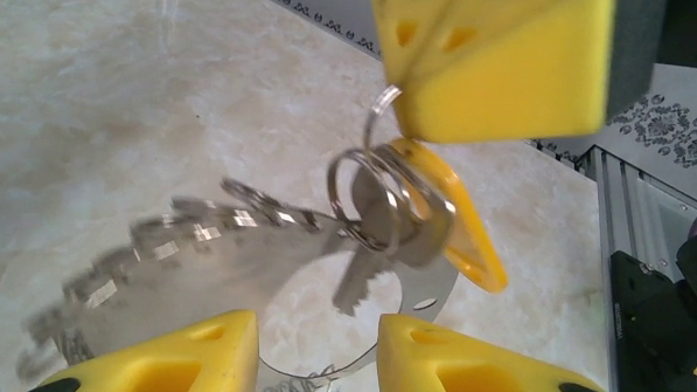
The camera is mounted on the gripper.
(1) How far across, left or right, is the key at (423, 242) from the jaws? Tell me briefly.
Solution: Estimate: 22 mm right.
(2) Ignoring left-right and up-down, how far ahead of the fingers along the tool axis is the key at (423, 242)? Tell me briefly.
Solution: 12 mm more.
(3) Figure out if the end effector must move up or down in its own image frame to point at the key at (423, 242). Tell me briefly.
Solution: Up in the wrist-cam view.
